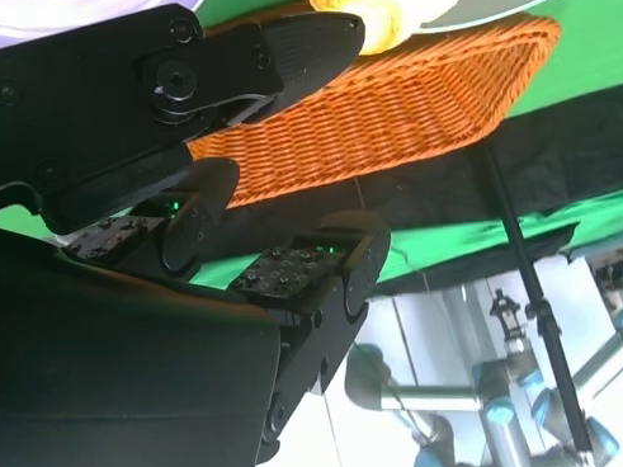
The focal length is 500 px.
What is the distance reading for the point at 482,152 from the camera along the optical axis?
87.0 cm

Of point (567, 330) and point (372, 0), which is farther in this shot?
point (567, 330)

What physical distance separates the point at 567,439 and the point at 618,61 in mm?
1318

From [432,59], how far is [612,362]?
4.779 ft

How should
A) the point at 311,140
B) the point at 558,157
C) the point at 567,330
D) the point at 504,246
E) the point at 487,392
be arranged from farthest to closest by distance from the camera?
the point at 567,330
the point at 487,392
the point at 504,246
the point at 558,157
the point at 311,140

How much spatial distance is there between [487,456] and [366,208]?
1.121 meters

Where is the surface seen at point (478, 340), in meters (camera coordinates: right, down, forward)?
(0.505, 0.323, 1.532)

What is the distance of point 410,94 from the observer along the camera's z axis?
1.545 feet

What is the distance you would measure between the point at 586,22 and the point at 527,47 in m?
0.173

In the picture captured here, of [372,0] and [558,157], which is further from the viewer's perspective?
[558,157]

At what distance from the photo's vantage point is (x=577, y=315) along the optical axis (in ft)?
5.784

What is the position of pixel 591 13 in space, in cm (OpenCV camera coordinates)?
(25.9, -20.4, 45.3)

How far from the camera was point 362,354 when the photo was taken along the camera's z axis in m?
1.511

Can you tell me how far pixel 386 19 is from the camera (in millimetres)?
211

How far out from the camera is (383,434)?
1820 millimetres

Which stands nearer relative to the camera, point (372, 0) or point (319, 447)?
point (372, 0)

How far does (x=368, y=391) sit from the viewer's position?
1.433 meters

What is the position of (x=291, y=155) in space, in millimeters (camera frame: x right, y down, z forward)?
(-18, -70, 440)

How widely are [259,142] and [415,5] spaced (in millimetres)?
233

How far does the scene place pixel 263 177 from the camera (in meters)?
0.437

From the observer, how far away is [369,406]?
1.428 metres

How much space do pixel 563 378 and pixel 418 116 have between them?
0.620 meters

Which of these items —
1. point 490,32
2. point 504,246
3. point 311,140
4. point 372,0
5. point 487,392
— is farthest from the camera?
point 487,392
